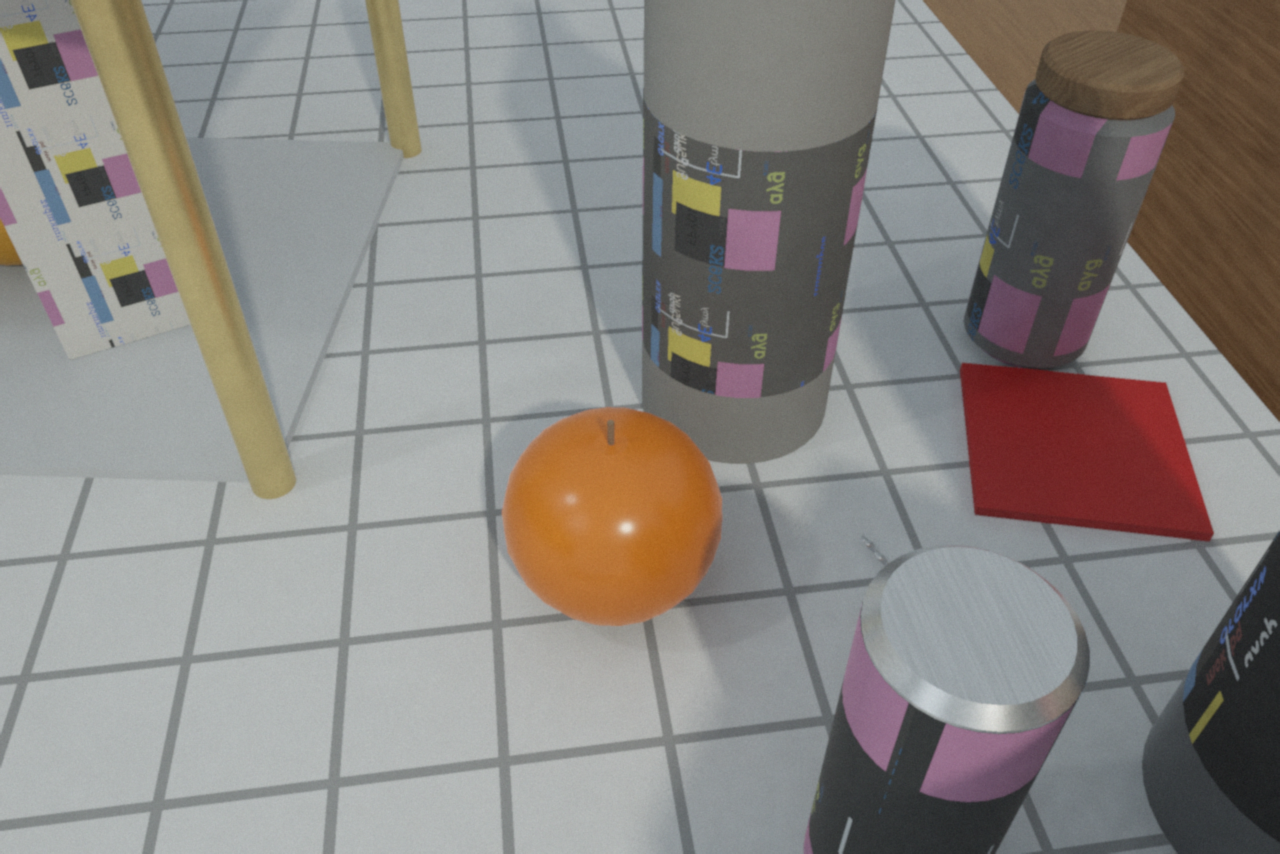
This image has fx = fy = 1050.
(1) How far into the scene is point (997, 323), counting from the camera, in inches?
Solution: About 19.9 inches
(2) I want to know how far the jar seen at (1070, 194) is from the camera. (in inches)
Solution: About 17.6 inches
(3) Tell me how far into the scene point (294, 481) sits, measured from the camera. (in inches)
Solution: About 18.1 inches
